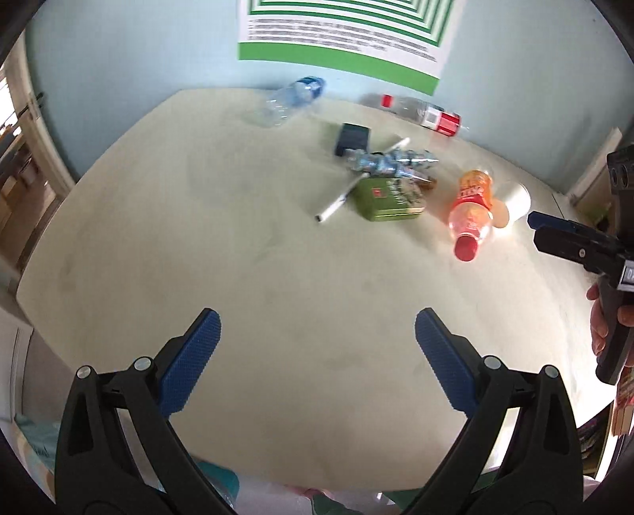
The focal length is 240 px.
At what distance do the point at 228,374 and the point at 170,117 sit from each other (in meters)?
0.55

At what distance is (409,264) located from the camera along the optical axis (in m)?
0.28

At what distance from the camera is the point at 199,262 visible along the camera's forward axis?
25.4cm

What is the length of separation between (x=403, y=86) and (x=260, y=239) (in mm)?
478

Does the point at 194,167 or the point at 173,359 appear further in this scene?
the point at 194,167

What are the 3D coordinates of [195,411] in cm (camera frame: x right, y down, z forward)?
(-11.3, 15.2, 16.8)

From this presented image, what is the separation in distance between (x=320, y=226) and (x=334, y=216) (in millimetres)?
26

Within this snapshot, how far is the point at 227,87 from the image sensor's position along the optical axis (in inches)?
20.57

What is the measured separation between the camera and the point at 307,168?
359mm

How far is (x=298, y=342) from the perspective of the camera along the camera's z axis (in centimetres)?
22.1

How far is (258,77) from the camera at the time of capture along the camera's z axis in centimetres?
49.2

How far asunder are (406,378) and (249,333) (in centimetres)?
16.4

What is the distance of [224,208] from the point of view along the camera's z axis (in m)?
0.30

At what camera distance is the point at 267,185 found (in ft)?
1.08

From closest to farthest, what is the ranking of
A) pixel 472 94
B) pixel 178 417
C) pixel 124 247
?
1. pixel 178 417
2. pixel 124 247
3. pixel 472 94

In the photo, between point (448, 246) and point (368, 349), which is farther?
point (448, 246)

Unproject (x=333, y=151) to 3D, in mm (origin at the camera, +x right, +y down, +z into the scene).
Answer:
(27, -162, 391)

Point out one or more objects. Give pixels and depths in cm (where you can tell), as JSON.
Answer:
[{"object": "green-striped poster", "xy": [340, 35]}, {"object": "white pen", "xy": [342, 197], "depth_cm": 32.4}, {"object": "table", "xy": [222, 253], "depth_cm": 26.3}, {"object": "small dark box", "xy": [352, 136], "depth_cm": 39.4}, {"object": "paper cup", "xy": [515, 202], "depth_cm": 30.6}, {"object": "green tin", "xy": [390, 197], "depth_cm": 31.0}]
